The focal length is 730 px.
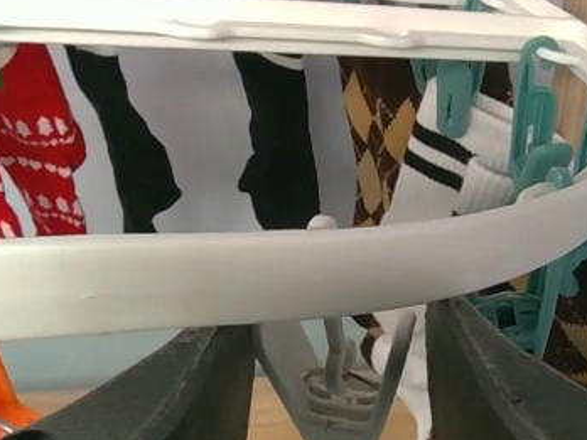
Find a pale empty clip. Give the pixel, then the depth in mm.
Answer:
[346,403], 151 mm

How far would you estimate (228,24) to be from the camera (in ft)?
0.722

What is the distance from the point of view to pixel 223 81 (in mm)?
657

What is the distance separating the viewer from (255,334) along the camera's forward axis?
0.417ft

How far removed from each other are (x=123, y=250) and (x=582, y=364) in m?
0.198

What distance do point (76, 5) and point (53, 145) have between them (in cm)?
30.5

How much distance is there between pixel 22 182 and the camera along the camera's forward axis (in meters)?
0.504

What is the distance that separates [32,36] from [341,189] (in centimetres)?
40.0

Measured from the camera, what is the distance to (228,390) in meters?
0.110

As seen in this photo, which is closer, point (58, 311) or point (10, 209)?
point (58, 311)

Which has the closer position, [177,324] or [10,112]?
[177,324]

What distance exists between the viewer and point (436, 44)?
0.236m

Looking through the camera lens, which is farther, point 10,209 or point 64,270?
point 10,209

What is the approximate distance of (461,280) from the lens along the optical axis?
128mm

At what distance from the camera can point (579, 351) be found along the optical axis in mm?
248

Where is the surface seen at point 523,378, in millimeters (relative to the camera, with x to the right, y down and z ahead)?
(30, 21, 93)

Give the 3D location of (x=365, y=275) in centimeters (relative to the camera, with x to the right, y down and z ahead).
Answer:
(1.2, 0.9, 11.8)

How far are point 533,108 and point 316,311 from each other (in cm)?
15.7
